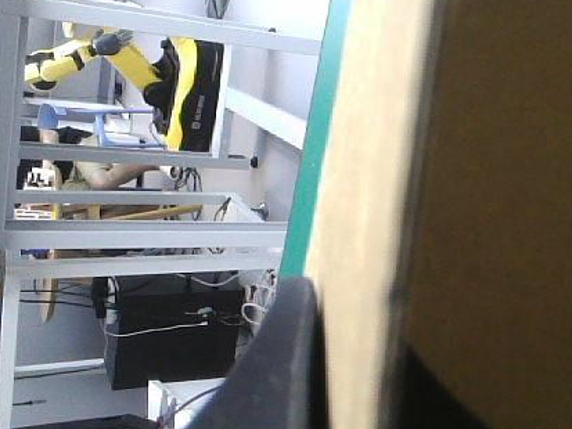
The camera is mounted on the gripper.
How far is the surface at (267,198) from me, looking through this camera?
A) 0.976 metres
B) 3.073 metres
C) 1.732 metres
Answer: B
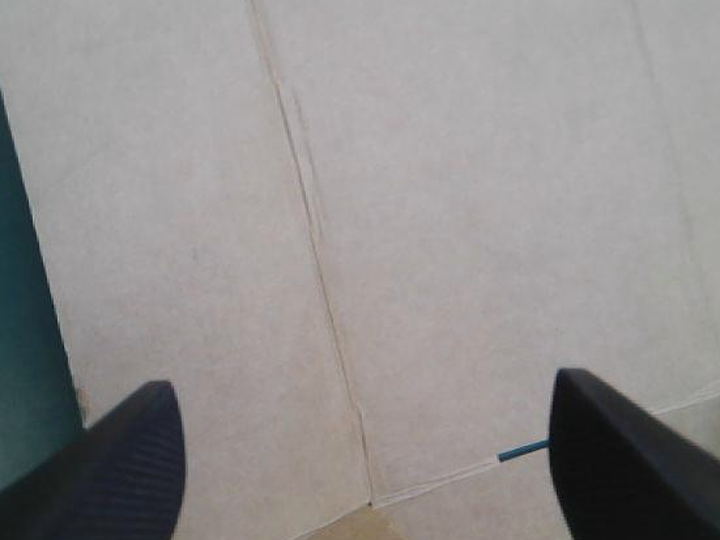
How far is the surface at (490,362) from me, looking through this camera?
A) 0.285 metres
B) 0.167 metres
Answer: A
